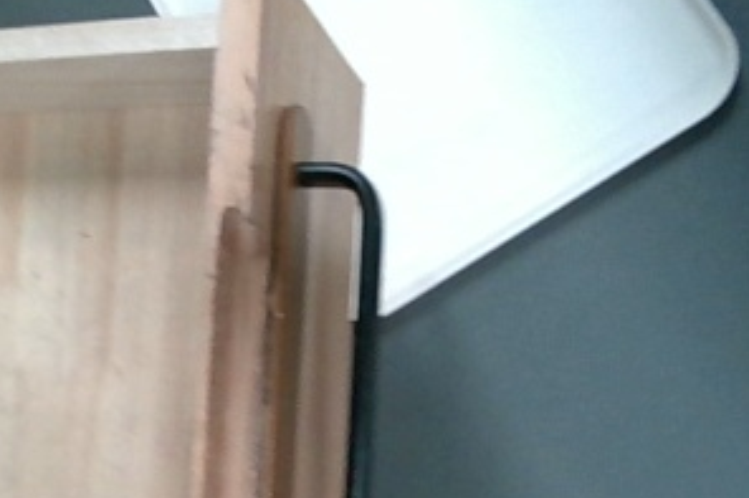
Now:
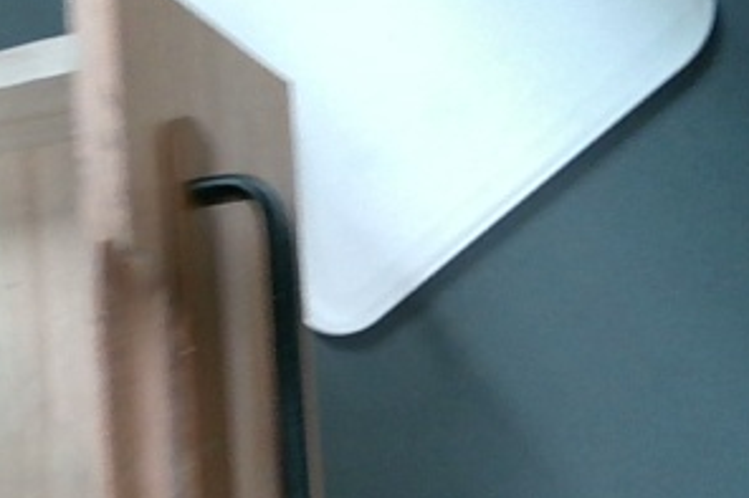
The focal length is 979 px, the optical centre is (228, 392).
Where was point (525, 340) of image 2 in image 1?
[525, 347]
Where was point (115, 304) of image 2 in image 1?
[225, 265]
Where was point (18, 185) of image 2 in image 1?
[102, 142]
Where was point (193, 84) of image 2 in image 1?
[303, 76]
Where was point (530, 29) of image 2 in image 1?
[567, 63]
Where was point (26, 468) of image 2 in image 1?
[76, 407]
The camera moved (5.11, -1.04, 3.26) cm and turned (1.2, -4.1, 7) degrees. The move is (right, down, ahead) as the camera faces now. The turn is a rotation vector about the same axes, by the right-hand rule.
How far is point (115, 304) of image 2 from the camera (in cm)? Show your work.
Match in image 1: (225, 265)
Lens distortion: small
With the camera's turn undone = (225, 265) rotated by (-1.2, 4.1, -7) degrees = (281, 283)
Disparity in x = 281 - 115 = 166 px
Pixels from centre = 281 - 228 = 53 px
Depth = (focal length * move right - pixels from centre * move ahead) / disparity = (979 * 5.11 - 53 * 3.26) / 166 = (5002.69 - 172.78) / 166 = 4829.91 / 166 = 29.1 cm
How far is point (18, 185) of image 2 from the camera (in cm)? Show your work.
Match in image 1: (102, 142)
Lens distortion: small
With the camera's turn undone = (102, 142) rotated by (-1.2, 4.1, -7) degrees = (145, 178)
Disparity in x = 145 - 18 = 127 px
Pixels from centre = 145 - 228 = -83 px
Depth = (focal length * move right - pixels from centre * move ahead) / disparity = (979 * 5.11 - (-83) * 3.26) / 127 = (5002.69 - (-270.58)) / 127 = 5273.27 / 127 = 41.5 cm
